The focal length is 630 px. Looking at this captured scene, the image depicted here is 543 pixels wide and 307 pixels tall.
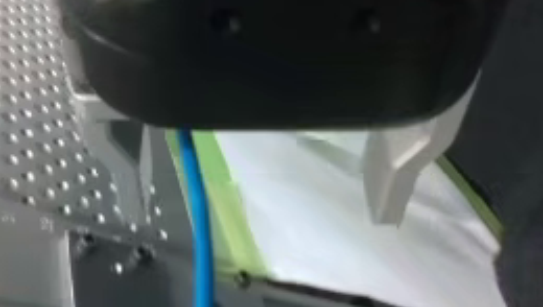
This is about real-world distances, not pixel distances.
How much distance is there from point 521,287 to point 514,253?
0.059 m

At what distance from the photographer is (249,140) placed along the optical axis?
53.8 cm

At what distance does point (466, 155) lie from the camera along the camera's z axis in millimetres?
837

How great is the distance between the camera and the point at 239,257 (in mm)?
394

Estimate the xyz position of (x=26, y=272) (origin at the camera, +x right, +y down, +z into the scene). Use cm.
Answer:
(-11.4, 5.5, 28.6)

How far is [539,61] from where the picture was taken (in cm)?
77.7

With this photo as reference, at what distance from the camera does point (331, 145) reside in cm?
64.1

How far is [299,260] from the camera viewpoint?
0.433 m

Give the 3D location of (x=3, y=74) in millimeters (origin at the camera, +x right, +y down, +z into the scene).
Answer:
(-173, -51, 399)

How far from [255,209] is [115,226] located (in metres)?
0.130

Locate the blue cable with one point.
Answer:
(201,272)

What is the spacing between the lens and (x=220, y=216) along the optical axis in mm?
418

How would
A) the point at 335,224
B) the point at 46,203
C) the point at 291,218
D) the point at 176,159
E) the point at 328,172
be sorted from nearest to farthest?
the point at 46,203 → the point at 176,159 → the point at 291,218 → the point at 335,224 → the point at 328,172

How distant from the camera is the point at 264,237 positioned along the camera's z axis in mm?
431

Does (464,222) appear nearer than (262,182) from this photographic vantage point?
No

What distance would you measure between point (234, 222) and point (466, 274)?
26.1 centimetres

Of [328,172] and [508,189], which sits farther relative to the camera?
[508,189]

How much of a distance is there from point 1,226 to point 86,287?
2.05 inches
